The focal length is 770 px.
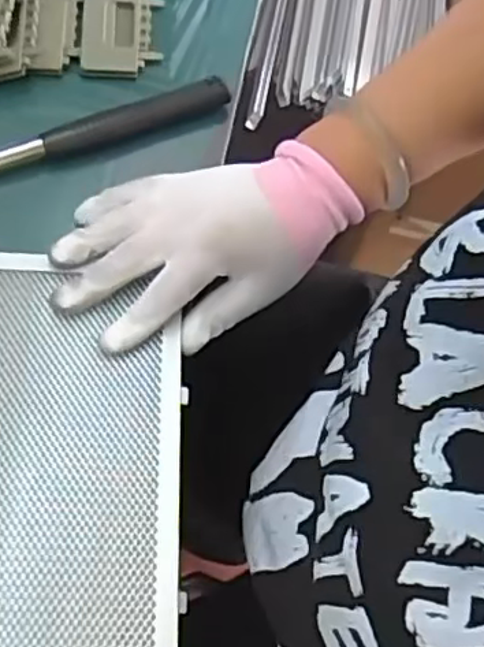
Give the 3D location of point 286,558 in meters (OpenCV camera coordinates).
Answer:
(0.020, 0.107, 0.360)

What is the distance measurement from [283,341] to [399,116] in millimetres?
255

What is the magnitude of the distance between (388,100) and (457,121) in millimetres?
40

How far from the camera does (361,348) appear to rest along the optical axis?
0.329 meters

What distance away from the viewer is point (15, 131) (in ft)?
1.795

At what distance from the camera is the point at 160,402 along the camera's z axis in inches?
17.52

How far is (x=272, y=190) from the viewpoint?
1.533ft

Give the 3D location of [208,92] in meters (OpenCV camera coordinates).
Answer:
(-0.023, -0.156, 0.515)

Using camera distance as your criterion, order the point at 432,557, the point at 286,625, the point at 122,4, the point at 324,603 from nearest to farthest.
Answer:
the point at 432,557 → the point at 324,603 → the point at 286,625 → the point at 122,4

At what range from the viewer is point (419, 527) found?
0.283 meters

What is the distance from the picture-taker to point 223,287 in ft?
1.487

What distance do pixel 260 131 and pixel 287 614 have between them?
1.562 ft

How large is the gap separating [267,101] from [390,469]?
1.644ft

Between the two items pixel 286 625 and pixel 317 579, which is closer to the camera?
pixel 317 579

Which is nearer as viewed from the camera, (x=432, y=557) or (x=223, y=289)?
(x=432, y=557)

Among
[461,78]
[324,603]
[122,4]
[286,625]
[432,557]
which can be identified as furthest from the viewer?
[122,4]

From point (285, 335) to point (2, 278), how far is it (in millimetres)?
277

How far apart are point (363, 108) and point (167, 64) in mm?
397

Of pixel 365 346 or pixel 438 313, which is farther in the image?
pixel 365 346

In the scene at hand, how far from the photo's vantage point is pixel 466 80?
446 mm

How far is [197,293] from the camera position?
0.441m

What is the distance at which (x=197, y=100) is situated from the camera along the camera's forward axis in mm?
516

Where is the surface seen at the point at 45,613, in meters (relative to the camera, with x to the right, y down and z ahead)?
(-0.104, 0.152, 0.403)
